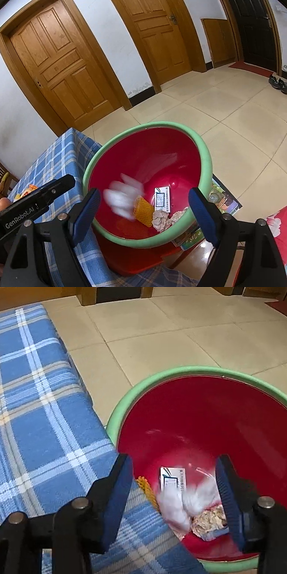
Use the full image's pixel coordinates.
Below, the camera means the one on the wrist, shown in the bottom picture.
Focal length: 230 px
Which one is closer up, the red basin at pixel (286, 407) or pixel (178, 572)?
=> Pixel (178, 572)
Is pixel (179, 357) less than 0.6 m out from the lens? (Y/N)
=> N
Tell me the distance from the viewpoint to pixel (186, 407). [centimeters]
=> Around 32.0 cm
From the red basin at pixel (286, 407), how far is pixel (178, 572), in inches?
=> Around 9.2 in
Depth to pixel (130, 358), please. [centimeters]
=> Around 109.2 cm
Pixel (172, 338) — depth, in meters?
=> Around 1.233 m
